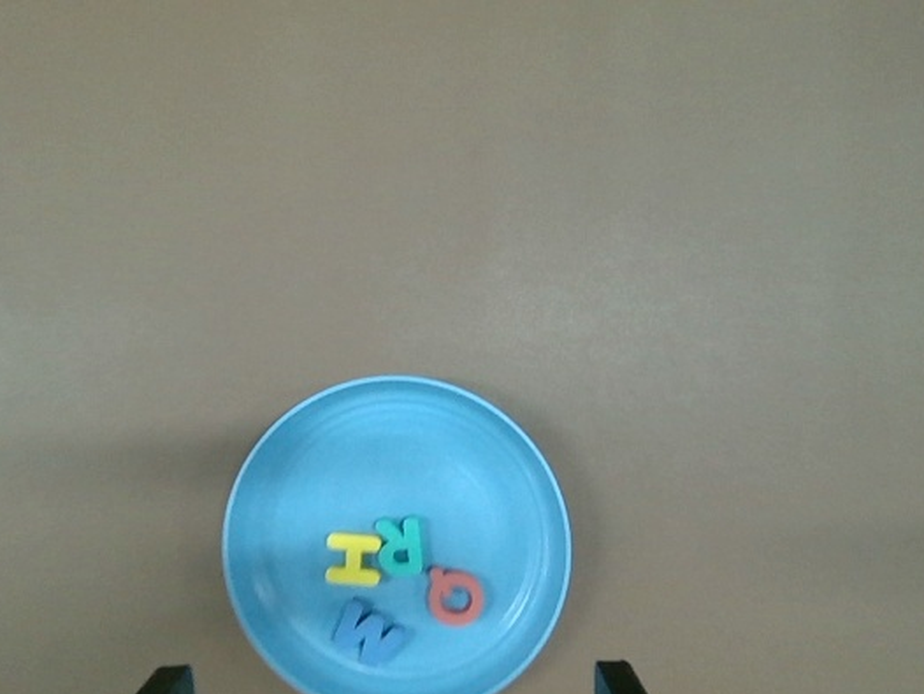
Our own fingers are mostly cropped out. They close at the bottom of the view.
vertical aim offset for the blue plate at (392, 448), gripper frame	up: 0.018 meters
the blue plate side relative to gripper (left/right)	left
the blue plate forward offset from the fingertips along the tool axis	0.240 meters
